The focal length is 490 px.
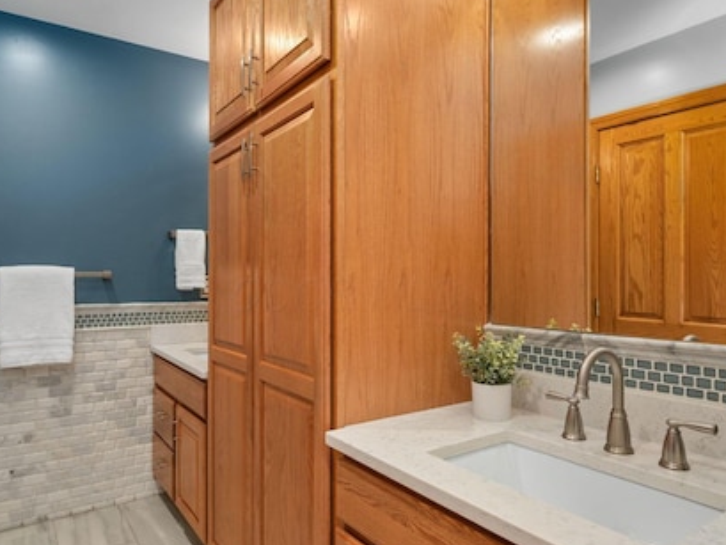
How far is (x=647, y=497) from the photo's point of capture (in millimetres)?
938

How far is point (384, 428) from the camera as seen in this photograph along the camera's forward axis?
3.89 ft

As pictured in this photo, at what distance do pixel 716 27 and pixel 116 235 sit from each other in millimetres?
2647

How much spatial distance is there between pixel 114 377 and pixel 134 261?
0.64 metres

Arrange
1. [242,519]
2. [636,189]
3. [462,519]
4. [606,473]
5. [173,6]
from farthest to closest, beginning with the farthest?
[173,6], [242,519], [636,189], [606,473], [462,519]

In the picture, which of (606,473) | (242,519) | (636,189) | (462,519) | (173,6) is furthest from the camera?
(173,6)

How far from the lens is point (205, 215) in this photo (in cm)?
292

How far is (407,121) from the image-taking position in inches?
51.8

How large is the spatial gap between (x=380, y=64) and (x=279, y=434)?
104cm

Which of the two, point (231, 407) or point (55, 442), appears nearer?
point (231, 407)

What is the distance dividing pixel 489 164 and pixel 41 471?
2.57 meters

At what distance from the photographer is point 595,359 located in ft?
3.45

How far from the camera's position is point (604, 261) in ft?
4.17

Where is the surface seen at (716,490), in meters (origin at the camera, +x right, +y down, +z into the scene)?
(0.61, 0.38, 0.85)

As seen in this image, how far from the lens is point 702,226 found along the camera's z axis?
3.59ft

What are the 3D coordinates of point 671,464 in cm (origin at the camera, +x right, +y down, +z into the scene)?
(60, 37, 96)

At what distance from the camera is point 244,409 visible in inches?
62.9

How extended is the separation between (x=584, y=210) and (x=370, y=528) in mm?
961

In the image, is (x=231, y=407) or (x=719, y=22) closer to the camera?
(x=719, y=22)

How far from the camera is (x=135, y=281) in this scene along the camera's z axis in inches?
106

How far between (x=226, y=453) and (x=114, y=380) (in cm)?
122

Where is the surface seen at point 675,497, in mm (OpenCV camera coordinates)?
(570, 415, 903)
